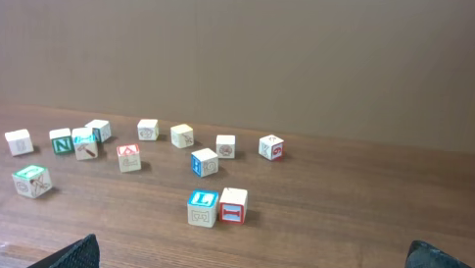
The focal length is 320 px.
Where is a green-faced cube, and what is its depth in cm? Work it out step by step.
Location: (61, 137)
Edge pixels: (59, 129), (64, 153)
Size in the image = √((64 − 59)² + (153 − 129)²) = 25 px
Physical size ≈ 4.0 cm
Distance = focal length × physical size / size in the image = 320 × 4.0 / 25 = 51.2 cm
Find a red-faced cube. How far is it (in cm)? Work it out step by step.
Location: (232, 209)
Edge pixels: (231, 221), (235, 188)
Size in the image = √((235 − 231)² + (221 − 188)²) = 33 px
Physical size ≈ 4.0 cm
Distance = focal length × physical size / size in the image = 320 × 4.0 / 33 = 38.8 cm
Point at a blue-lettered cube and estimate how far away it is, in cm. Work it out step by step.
Location: (204, 198)
Edge pixels: (200, 225), (204, 191)
Size in the image = √((204 − 200)² + (225 − 191)²) = 34 px
Physical size ≈ 4.0 cm
Distance = focal length × physical size / size in the image = 320 × 4.0 / 34 = 37.6 cm
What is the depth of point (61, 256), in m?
0.078
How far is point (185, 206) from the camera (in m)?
0.412
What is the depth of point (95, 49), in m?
0.627
